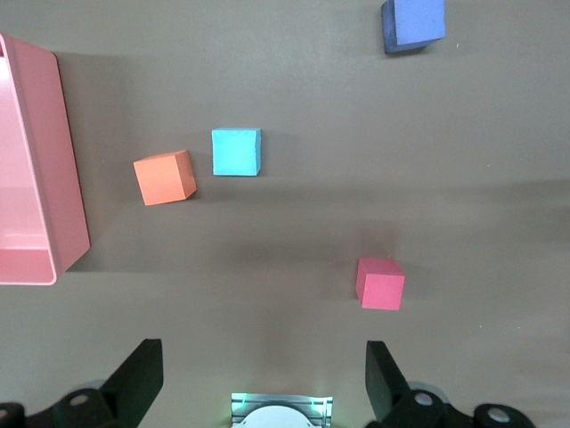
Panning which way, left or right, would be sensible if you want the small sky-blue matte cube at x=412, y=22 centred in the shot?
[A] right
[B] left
A
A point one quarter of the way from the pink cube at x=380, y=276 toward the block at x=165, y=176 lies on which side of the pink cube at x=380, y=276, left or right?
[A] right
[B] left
B
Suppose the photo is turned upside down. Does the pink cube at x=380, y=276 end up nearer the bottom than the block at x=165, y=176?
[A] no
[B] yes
A
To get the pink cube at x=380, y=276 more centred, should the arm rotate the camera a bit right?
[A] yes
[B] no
A
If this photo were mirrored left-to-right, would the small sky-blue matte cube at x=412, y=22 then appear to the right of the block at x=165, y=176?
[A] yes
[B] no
B
